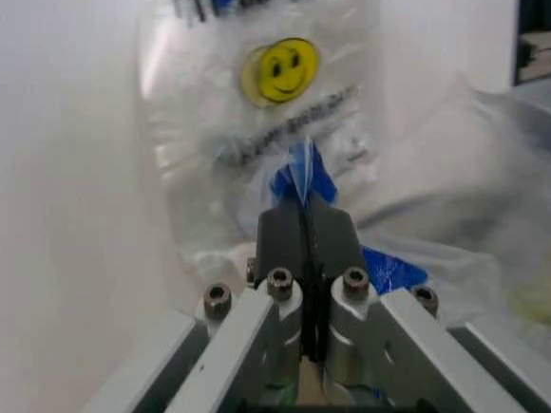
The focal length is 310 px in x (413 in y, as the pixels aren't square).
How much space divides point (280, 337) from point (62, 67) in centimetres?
38.6

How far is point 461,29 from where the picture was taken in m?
0.544

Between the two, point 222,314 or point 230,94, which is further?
point 230,94

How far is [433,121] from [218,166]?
1.361 feet

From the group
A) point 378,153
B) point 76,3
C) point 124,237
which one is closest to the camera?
point 76,3

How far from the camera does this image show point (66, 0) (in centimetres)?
33.5

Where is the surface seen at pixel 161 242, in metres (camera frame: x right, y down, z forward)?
(-0.158, 0.038, 0.428)

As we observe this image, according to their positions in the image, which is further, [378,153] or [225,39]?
[378,153]

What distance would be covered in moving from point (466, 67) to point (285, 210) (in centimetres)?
59.7

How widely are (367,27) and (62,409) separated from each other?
0.598 metres

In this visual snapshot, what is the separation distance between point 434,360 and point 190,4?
35.5cm

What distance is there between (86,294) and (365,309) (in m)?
0.430

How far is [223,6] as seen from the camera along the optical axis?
34.9 centimetres

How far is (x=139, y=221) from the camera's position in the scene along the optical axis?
1.352 feet

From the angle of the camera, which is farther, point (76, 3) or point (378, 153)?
point (378, 153)

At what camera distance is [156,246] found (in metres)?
0.427

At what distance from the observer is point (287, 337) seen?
87 mm

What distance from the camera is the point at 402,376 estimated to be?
0.234 feet

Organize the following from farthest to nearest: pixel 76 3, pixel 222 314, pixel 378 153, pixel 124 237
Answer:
pixel 378 153 > pixel 124 237 > pixel 76 3 > pixel 222 314

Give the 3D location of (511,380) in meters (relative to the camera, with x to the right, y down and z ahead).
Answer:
(0.048, 0.027, 0.064)

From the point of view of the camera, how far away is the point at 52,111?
352mm

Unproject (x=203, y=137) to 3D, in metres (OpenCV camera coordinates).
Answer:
(-0.084, -0.061, 0.362)

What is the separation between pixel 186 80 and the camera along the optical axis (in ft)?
1.134
